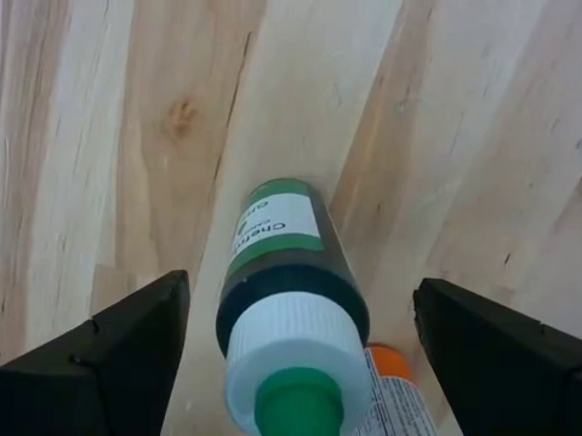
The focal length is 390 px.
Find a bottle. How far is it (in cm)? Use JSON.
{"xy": [292, 319], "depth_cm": 7.1}
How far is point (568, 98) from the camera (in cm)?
14.1
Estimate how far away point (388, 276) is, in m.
0.167
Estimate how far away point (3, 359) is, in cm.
18.5
